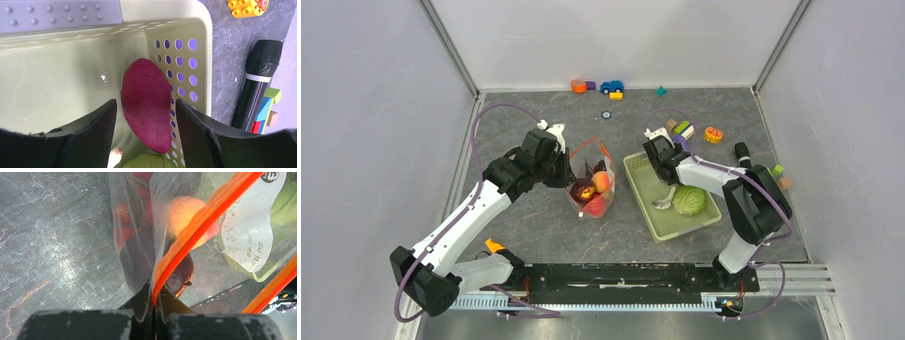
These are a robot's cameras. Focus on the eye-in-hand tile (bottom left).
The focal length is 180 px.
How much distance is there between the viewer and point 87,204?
294mm

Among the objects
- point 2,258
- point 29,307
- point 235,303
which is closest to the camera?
point 2,258

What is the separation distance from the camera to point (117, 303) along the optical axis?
343mm

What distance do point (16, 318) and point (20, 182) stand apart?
213 mm

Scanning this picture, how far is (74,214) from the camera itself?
0.291 m

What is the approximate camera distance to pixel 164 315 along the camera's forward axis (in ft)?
0.239

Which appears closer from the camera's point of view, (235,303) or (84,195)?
(84,195)

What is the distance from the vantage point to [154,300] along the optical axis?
0.316ft

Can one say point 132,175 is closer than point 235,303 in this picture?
Yes

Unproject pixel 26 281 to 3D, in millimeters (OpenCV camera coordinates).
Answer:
(-194, 41, 289)

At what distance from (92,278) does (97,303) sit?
1.97 inches

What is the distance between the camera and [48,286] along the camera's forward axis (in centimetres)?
29.9

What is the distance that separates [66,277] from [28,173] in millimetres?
167

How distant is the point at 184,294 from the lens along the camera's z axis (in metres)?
0.388

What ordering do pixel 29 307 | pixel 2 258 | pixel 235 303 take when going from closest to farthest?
pixel 2 258 → pixel 29 307 → pixel 235 303

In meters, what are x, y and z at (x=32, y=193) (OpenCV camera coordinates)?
(-0.173, -0.094, 0.269)

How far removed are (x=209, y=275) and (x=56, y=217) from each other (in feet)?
1.081

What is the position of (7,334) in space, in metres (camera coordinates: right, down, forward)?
(-0.229, 0.128, 0.294)

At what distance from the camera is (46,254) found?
0.290 metres

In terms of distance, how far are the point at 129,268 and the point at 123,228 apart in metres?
0.074

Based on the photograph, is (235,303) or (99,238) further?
(235,303)

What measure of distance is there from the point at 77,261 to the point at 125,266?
0.271ft

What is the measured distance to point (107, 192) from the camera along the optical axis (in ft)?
0.986
